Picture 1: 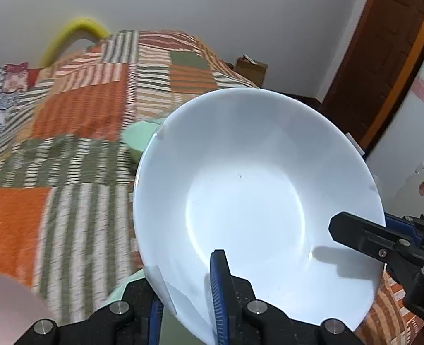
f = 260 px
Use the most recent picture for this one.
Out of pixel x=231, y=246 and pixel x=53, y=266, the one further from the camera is pixel x=53, y=266.
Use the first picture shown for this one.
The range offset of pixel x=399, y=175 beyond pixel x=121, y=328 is 104.2 centimetres.
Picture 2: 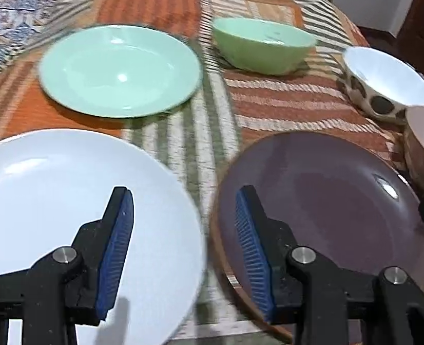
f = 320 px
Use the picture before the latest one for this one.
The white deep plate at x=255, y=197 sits 16.2 centimetres from the camera.
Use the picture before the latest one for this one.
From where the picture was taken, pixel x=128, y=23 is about 130.5 centimetres away.
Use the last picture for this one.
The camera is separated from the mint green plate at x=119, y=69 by 34.0 centimetres.
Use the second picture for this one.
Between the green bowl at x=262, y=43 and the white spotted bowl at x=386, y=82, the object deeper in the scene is the white spotted bowl.
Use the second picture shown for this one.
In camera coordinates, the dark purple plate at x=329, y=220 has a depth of 23.5 centimetres.
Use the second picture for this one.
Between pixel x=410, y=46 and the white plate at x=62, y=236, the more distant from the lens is pixel x=410, y=46.
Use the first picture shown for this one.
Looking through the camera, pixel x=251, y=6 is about 149.2 centimetres away.
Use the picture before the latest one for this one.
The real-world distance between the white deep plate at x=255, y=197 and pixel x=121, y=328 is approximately 11.6 centimetres.
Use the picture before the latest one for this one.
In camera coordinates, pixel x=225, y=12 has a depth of 147.3 centimetres.
